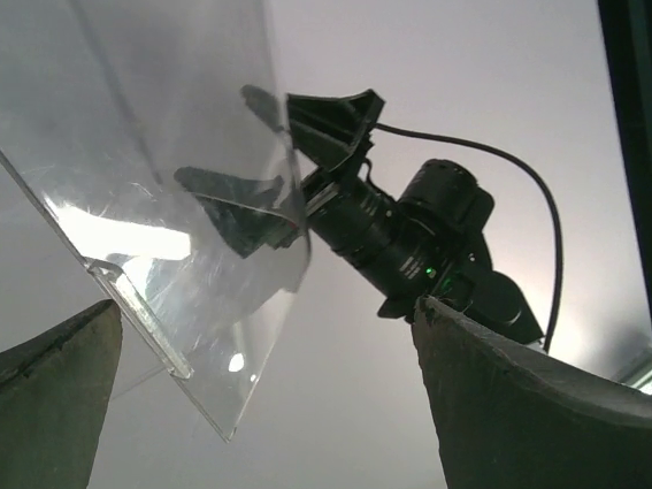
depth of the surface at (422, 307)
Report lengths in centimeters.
14.3 centimeters
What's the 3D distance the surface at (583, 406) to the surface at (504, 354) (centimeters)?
2.7 centimeters
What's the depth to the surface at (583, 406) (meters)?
0.074 meters
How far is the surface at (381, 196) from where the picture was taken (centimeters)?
38.7 centimeters
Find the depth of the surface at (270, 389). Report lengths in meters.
0.561 meters
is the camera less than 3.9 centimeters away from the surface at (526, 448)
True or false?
false
